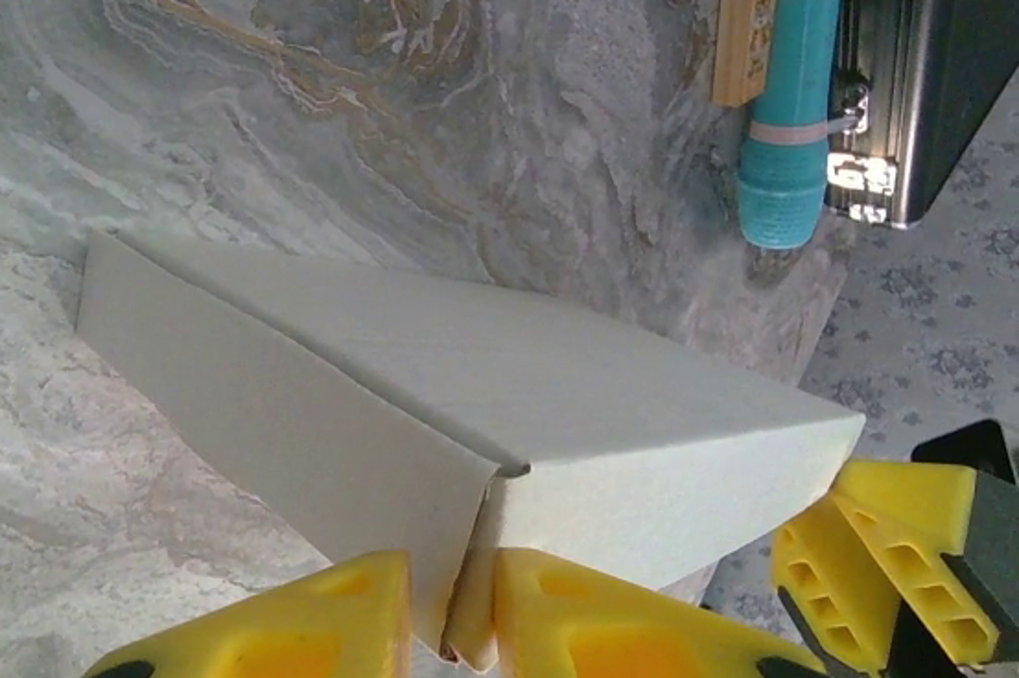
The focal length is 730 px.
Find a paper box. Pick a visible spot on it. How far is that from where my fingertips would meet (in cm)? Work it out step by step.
Where the fingertips would meet: pixel (448, 588), depth ≈ 9.3 cm
Paper box: pixel (448, 420), depth ≈ 9.9 cm
Ahead = object depth - fingertip depth = 9.9 - 9.3 = 0.6 cm
Right of the fingertips ≈ 0.0 cm
Down from the fingertips ≈ -2.1 cm
Straight-line distance = sqrt(ahead^2 + right^2 + down^2) = sqrt(0.6^2 + 0.0^2 + (-2.1)^2) = 2.2 cm
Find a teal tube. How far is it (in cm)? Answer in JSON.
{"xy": [784, 166], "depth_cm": 37.3}
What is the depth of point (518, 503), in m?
0.09
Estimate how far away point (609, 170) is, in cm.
31.4
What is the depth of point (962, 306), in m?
0.64
